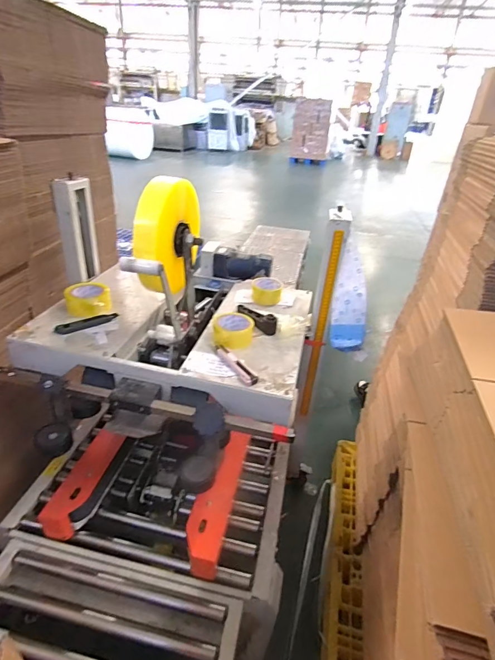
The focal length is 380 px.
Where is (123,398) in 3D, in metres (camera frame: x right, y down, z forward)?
(-0.264, 0.145, 0.814)

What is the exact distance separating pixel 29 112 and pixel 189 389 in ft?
2.86

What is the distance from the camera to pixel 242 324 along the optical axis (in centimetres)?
99.3

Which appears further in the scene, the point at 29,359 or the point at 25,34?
the point at 25,34

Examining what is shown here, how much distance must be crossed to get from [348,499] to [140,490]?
832 millimetres

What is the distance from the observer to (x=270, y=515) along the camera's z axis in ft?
3.48

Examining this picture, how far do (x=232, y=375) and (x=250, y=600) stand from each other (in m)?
0.53

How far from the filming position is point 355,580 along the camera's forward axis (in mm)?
1249

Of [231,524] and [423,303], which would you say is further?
[423,303]

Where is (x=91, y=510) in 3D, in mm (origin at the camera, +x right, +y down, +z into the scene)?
(-409, 473, 1004)

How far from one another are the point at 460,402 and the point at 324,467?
1776 millimetres

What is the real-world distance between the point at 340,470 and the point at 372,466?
30.7 centimetres

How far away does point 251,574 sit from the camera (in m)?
0.92

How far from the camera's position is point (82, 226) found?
44.23 inches

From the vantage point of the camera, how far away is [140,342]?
97.6 centimetres

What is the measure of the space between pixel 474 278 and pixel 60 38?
1.32 meters

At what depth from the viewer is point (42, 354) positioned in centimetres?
87.6

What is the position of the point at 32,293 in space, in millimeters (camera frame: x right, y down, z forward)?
(-649, -110, 1153)

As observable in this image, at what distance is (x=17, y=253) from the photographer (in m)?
1.05

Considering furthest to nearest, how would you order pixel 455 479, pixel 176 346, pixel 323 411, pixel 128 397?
1. pixel 323 411
2. pixel 176 346
3. pixel 128 397
4. pixel 455 479

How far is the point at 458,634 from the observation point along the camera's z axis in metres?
0.43

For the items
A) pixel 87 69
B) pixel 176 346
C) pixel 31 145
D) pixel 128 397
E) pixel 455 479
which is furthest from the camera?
pixel 87 69

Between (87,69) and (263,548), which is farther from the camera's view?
(87,69)
